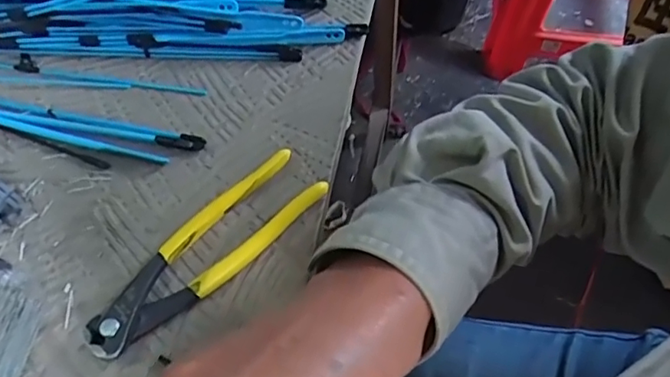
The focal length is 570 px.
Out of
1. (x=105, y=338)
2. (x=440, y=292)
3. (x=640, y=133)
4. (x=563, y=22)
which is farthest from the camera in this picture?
(x=563, y=22)

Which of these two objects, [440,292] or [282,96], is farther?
[282,96]

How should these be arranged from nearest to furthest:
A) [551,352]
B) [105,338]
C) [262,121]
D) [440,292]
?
[440,292], [105,338], [262,121], [551,352]

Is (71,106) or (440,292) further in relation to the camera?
(71,106)

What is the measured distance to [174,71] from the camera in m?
0.439

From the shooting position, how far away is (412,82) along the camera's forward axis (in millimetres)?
1299

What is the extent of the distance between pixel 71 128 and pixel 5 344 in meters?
0.152

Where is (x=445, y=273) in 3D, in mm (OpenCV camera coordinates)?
(45, 34, 231)

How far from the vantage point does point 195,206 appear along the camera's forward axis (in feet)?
1.269

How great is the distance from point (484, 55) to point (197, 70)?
3.216 ft

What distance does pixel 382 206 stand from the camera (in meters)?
0.263

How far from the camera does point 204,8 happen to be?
17.02 inches

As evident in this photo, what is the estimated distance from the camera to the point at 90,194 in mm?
392

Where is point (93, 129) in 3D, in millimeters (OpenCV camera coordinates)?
(-171, -42, 410)

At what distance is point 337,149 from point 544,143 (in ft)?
0.520

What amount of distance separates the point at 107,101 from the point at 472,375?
0.379 m

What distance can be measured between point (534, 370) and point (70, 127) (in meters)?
0.430

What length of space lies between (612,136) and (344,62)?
218 mm

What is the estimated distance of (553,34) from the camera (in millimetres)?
1161

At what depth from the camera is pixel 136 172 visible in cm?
39.6

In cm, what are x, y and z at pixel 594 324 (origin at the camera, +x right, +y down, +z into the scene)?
(51.4, 26.9, 112.2)

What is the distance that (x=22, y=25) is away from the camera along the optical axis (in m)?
0.441

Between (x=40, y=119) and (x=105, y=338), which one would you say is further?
(x=40, y=119)
